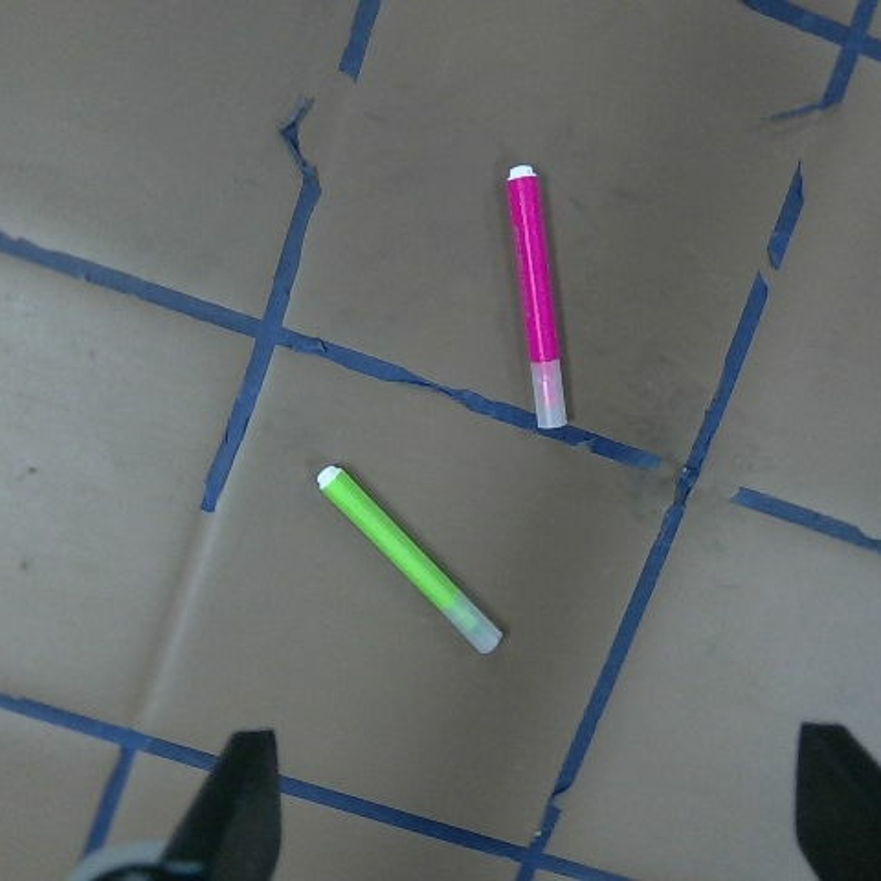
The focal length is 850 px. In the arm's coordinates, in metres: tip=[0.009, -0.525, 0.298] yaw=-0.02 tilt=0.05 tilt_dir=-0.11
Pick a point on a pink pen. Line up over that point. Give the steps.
Pink pen: pixel (522, 182)
Spot straight below the gripper: (465, 495)
Gap right in the image: about 0.031 m
Gap up in the image: about 0.161 m
Image right, in the arm's axes = (cos(yaw), sin(yaw)) = (cos(-0.02), sin(-0.02)) = (1.000, -0.020)
Image up, in the arm's axes = (-sin(yaw), cos(yaw)) = (0.020, 1.000)
Move = gap right * image right + gap up * image up = 0.031 * (1.000, -0.020) + 0.161 * (0.020, 1.000) = (0.034, 0.160) m
Goal = tip + move = (0.009, -0.525) + (0.034, 0.160) = (0.043, -0.365) m
Length of the move = sqrt(0.034^2 + 0.160^2) = 0.164 m
Lined up already (within 0.02 m)? 0.164 >= 0.02, so no
